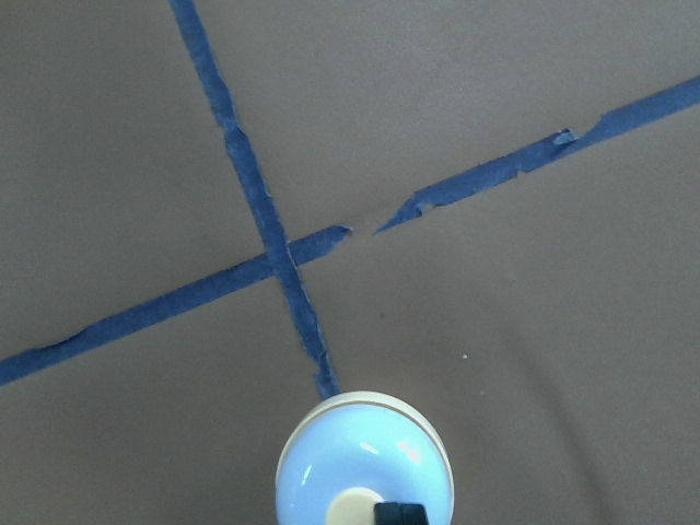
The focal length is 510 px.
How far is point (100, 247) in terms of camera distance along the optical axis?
21.5 centimetres

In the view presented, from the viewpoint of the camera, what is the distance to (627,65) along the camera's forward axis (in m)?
0.20

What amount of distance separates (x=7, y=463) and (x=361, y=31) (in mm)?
234

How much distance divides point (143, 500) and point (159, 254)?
0.326 ft

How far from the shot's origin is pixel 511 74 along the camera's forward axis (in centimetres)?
20.6

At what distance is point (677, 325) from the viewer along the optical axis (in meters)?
0.19

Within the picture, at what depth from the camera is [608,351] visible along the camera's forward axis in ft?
0.63

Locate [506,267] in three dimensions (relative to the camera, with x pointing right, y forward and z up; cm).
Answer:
(6.1, 19.8, -0.3)

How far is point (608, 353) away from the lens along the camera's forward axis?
19.2 centimetres

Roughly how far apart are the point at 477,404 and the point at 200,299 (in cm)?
11.8

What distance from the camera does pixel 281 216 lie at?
8.20 inches

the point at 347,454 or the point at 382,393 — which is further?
the point at 382,393

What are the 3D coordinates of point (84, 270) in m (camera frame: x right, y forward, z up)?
(-0.113, 0.214, -0.004)

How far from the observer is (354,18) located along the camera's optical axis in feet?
0.70

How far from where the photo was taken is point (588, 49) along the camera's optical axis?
20.4cm

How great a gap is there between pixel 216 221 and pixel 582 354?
0.507 feet

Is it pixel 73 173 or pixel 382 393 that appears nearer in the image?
pixel 382 393

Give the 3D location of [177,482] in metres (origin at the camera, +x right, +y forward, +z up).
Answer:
(-0.069, 0.202, -0.089)

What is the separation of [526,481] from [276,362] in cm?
10.6

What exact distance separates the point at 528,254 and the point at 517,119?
2.15 inches

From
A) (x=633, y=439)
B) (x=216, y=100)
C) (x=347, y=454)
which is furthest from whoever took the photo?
(x=216, y=100)

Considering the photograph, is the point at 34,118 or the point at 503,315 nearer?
the point at 503,315

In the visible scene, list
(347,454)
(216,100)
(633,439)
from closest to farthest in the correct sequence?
(347,454) < (633,439) < (216,100)
